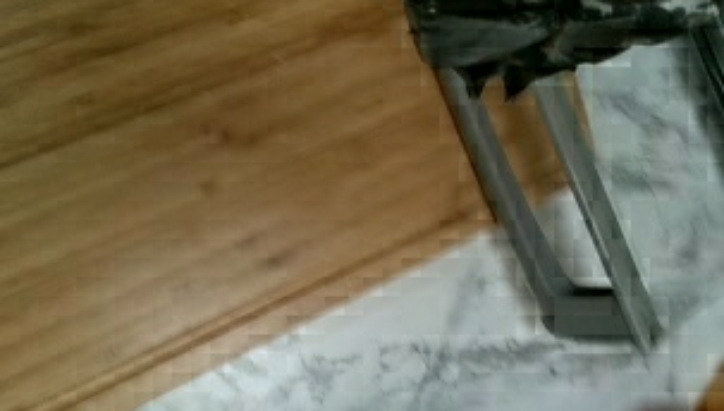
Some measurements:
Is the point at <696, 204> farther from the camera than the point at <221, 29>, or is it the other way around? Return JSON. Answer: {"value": "point at <696, 204>"}
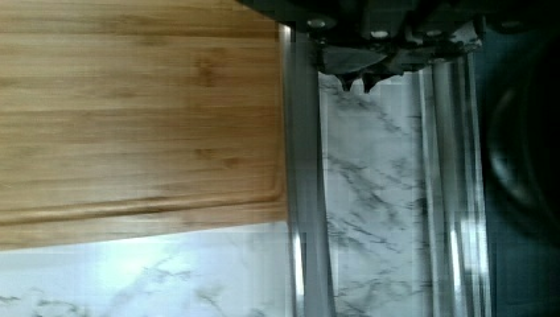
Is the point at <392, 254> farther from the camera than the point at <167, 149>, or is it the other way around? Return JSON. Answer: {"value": "point at <392, 254>"}
